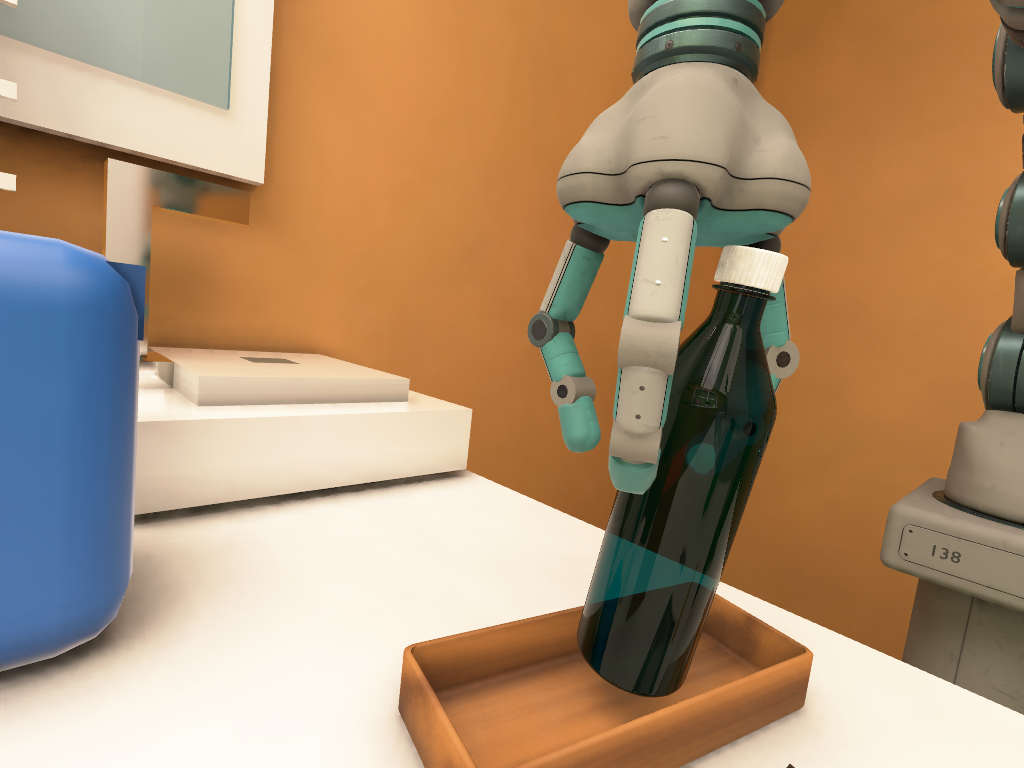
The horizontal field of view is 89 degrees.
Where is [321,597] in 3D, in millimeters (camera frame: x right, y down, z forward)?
(-133, 149, 364)

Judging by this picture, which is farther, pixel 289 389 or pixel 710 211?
pixel 289 389

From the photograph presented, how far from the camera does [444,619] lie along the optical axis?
354mm

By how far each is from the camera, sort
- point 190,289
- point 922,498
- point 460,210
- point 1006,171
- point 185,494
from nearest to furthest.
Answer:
point 185,494
point 922,498
point 190,289
point 460,210
point 1006,171

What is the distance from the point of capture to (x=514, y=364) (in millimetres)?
1191

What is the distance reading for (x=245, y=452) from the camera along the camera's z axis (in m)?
0.492

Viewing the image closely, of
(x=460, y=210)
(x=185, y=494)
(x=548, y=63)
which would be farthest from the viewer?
(x=548, y=63)

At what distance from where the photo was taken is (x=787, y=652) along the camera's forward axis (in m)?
0.313

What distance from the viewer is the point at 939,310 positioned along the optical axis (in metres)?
1.403

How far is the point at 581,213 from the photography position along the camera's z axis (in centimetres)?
25.0

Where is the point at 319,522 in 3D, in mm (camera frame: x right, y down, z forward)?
(-181, 130, 489)

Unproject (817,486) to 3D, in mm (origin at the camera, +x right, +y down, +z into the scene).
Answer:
(946, 317, 1614)

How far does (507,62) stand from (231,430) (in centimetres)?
92.5

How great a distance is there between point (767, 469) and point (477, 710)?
1.692 m

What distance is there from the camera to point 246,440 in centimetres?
49.1

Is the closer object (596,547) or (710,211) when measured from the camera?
(710,211)

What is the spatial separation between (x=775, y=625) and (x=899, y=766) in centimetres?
12.7

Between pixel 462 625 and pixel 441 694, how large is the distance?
7.3cm

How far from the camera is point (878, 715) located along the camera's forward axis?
1.004ft

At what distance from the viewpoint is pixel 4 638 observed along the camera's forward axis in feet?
0.804

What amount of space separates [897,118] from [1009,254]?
123.2 cm

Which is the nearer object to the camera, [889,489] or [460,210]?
[460,210]

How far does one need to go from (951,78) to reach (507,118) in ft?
4.105
